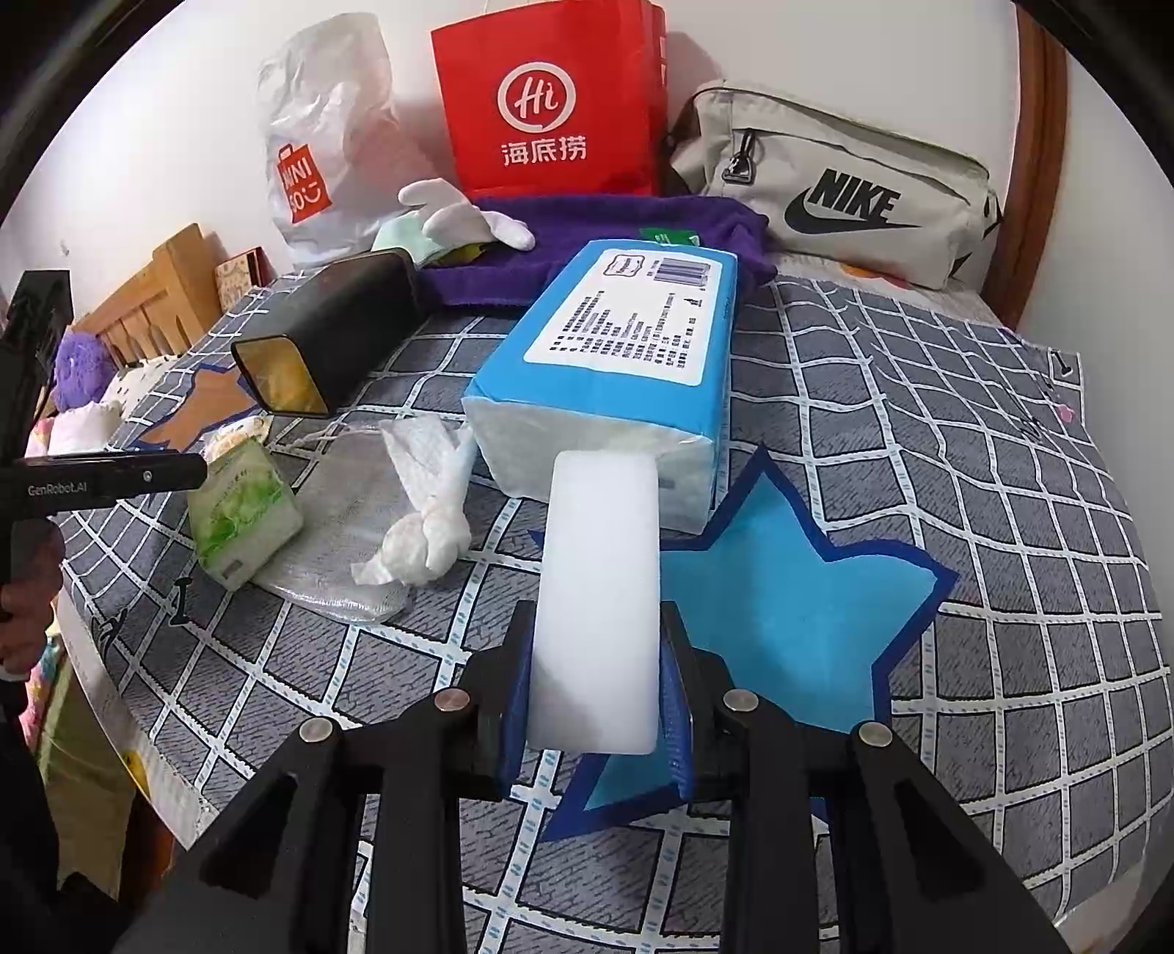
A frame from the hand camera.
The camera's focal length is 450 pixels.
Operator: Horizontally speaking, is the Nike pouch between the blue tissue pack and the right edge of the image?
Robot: yes
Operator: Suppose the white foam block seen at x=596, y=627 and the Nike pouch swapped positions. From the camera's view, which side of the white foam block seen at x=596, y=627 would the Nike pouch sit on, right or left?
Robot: left
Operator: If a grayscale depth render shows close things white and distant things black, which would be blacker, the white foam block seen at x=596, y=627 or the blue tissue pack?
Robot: the blue tissue pack
